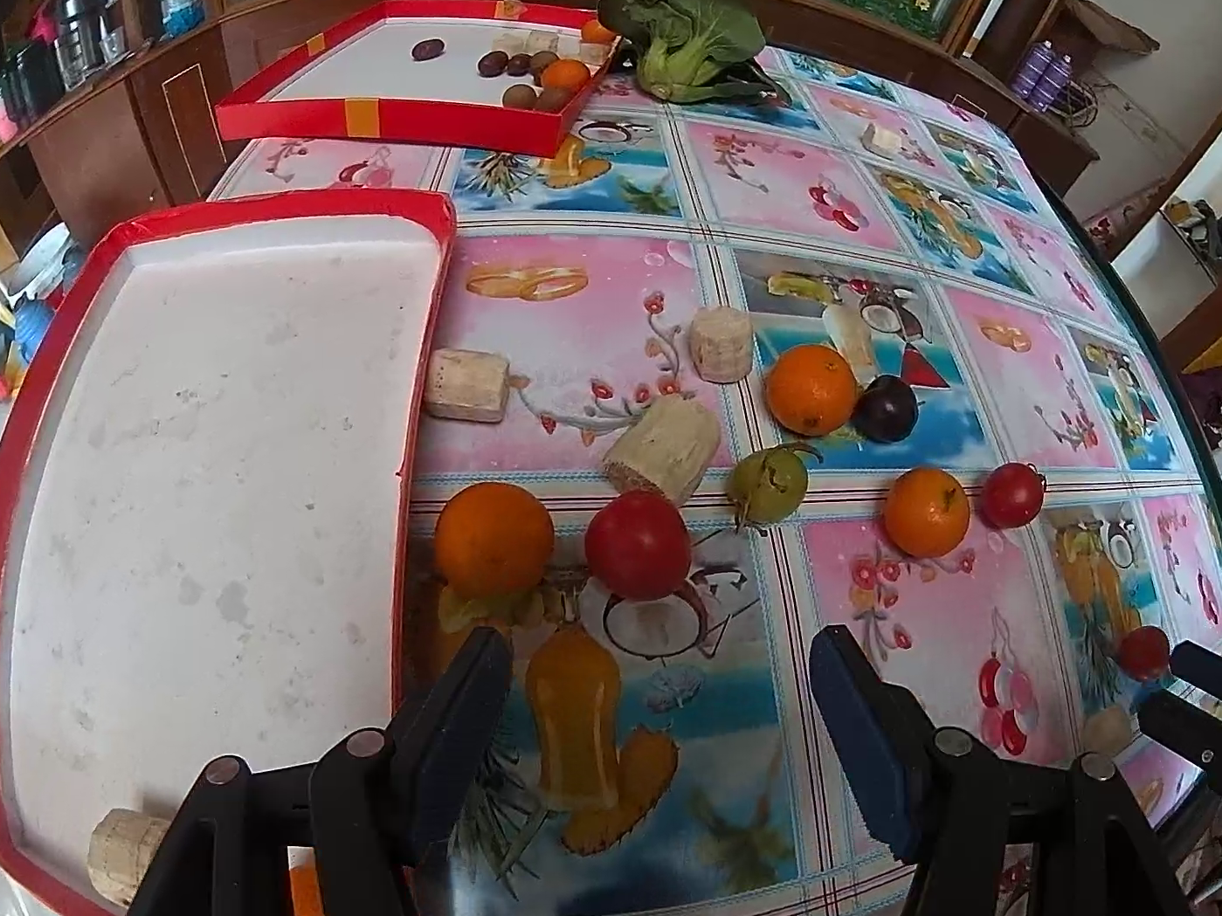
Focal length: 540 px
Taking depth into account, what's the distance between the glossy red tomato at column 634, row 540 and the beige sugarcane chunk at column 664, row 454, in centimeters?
Looks like 3.1 cm.

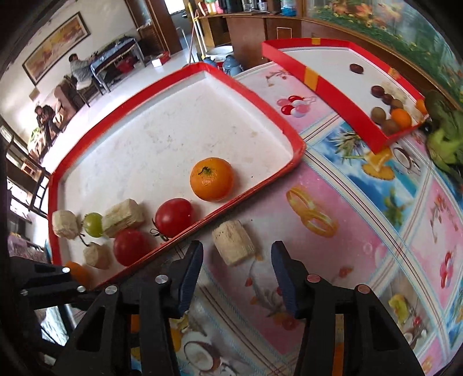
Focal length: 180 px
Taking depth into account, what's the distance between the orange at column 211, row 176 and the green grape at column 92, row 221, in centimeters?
Looks like 13.0 cm.

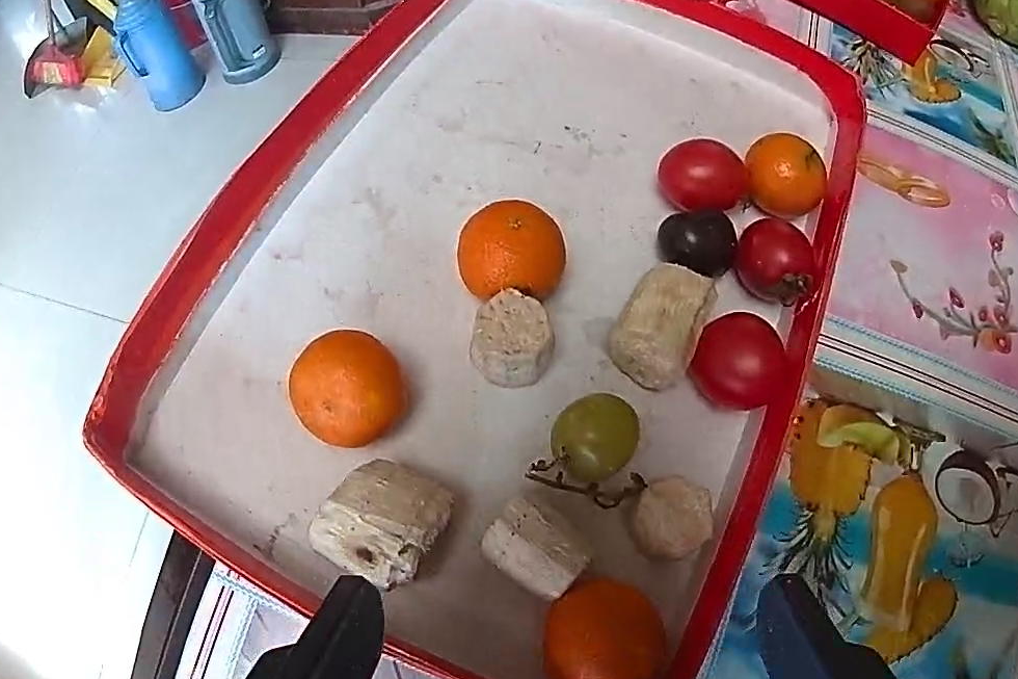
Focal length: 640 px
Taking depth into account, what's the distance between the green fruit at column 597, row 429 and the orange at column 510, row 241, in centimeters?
Looks like 6.5 cm.

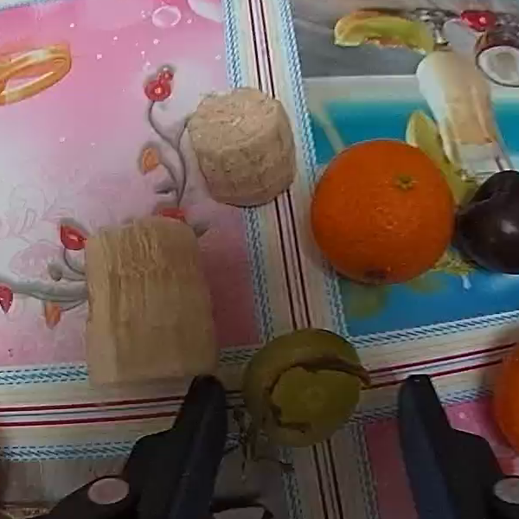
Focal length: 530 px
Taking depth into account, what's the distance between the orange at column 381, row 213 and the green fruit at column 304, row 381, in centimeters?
Looks like 4.2 cm.

